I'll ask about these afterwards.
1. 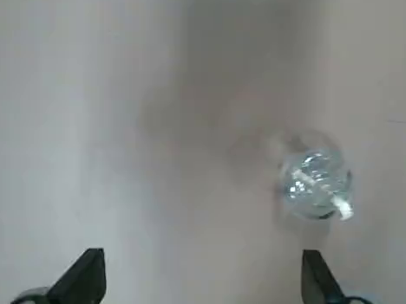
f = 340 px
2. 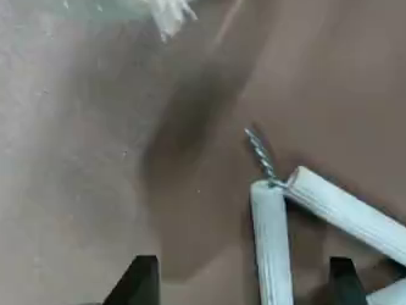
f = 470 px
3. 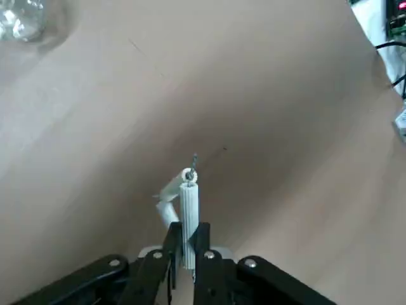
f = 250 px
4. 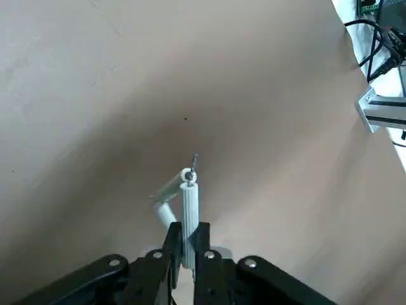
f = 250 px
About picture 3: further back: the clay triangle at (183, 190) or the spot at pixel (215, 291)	The clay triangle at (183, 190)
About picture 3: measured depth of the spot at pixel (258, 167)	39.2 cm
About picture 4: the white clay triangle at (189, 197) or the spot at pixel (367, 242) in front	The white clay triangle at (189, 197)
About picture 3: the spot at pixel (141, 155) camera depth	34.1 cm
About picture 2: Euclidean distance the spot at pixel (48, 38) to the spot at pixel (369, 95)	10.0 cm
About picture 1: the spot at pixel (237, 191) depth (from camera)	38.5 cm
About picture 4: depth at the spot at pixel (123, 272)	10.4 cm
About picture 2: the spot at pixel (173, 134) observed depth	15.3 cm
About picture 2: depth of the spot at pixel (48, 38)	15.0 cm
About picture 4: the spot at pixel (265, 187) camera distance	43.7 cm
